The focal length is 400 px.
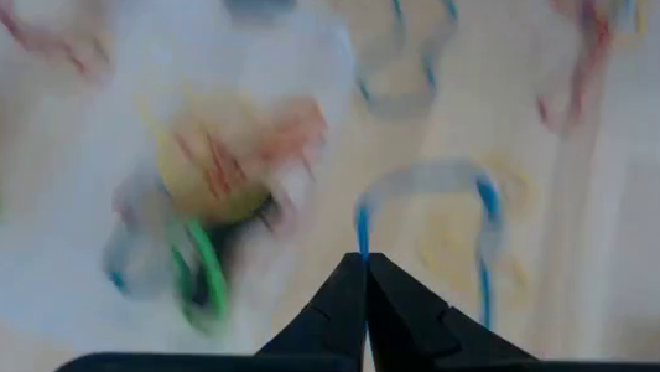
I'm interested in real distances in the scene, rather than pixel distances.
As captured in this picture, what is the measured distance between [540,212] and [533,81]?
9.7 centimetres

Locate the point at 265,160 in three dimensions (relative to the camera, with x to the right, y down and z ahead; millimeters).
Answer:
(-45, -17, 278)

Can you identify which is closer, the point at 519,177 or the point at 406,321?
the point at 406,321

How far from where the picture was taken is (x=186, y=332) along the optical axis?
254mm

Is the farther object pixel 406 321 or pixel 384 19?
pixel 384 19

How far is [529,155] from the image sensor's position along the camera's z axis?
0.942 feet

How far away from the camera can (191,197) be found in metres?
0.27

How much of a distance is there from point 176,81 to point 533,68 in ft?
0.86

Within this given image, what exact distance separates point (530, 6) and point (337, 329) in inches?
13.07

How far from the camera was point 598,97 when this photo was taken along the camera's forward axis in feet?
0.98

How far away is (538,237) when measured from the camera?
275mm

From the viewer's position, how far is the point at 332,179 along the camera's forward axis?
0.915 ft

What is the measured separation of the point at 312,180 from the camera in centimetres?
27.7

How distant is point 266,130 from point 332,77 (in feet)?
0.20

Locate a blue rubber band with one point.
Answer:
(487, 195)

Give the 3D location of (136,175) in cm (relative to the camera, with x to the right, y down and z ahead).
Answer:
(-13.6, -0.7, 27.6)

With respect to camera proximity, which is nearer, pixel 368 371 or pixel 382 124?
pixel 368 371

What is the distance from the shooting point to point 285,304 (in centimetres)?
25.9
